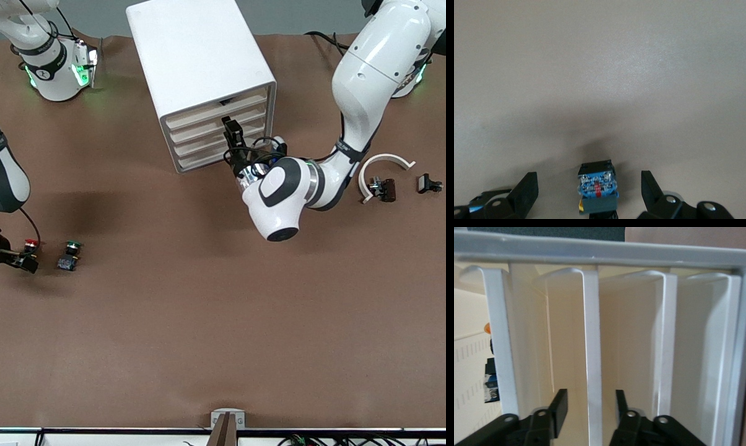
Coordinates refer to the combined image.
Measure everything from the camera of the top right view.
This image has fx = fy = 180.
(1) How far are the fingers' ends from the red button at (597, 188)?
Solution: 1.5 cm
